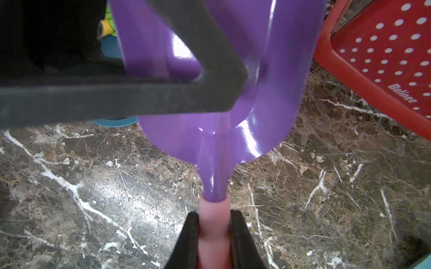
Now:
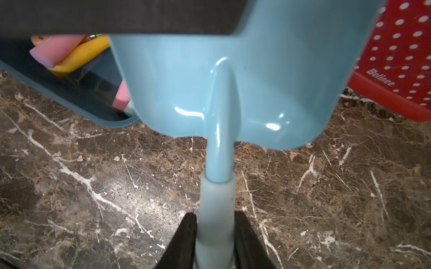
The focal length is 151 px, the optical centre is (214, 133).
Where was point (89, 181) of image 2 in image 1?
[76, 187]
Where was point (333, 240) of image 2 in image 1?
[340, 261]
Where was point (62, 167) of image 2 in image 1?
[44, 170]
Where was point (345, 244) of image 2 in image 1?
[352, 266]
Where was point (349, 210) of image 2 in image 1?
[357, 230]
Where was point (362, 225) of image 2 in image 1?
[370, 247]
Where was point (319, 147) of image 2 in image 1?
[330, 162]
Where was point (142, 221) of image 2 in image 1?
[136, 235]
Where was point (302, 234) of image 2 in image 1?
[308, 254]
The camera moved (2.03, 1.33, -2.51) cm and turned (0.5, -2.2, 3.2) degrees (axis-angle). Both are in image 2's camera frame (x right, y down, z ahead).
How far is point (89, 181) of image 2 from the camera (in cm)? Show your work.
In image 1: (76, 187)
Lens distortion: small
Corrected for the turn = (76, 187) rotated by (-0.5, 2.2, -3.2) degrees = (89, 194)
Shift in y = 194 - 181 = 13 px
Pixels from centre = 194 - 133 = 61 px
Depth = (focal length · move down - pixels from centre · move ahead) / shift = (151 · 1.33 - 61 · (-2.51)) / 13 = (200.83 - (-153.11)) / 13 = 353.94 / 13 = 27.2 cm
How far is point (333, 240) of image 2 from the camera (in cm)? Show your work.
In image 1: (340, 261)
Lens distortion: small, but non-square pixels can throw off triangulation
Estimated depth ≈ 27.0 cm
